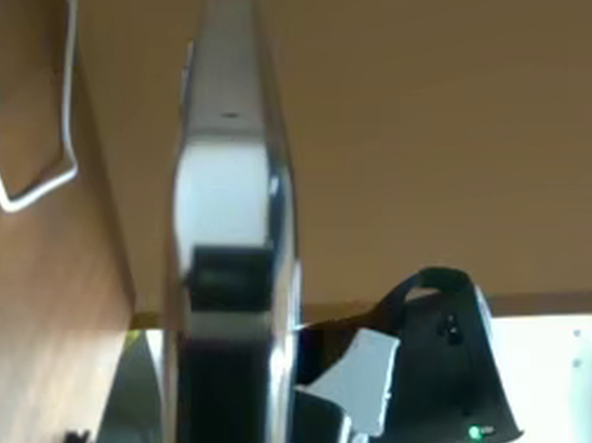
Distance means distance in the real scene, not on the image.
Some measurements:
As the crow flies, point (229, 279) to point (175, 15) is 87.1 centimeters.
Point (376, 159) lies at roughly 95.1 centimeters from the camera.
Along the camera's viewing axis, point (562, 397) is 307.0 centimeters out.
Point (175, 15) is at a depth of 88.6 centimeters.
